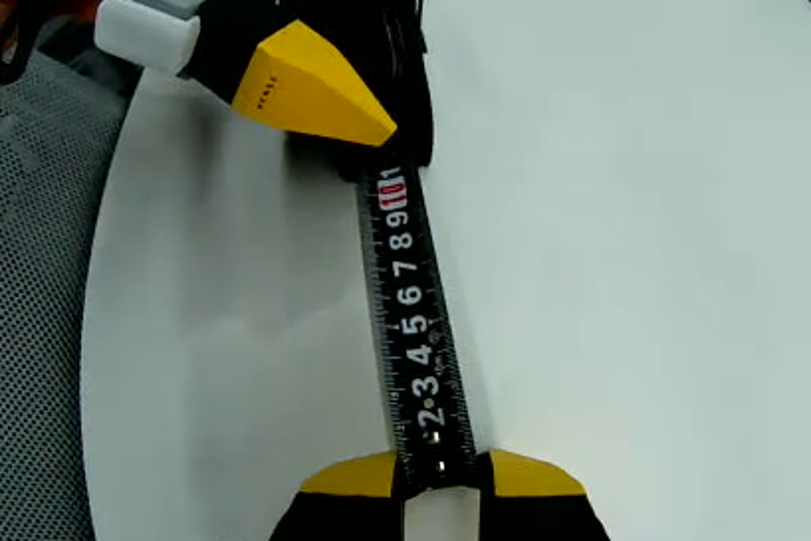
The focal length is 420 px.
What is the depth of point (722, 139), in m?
0.165
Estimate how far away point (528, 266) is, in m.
0.151
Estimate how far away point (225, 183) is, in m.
0.183
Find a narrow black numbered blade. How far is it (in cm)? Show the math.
Location: (423, 385)
Opposite edges: (375, 333), (449, 320)
Size in pixels = sqrt((449 - 375)**2 + (333 - 320)**2) = 75 px
Physical size ~ 2.2 cm
Depth = focal length * physical size / size in pixels = 420 * 2.2 / 75 = 12.3 cm
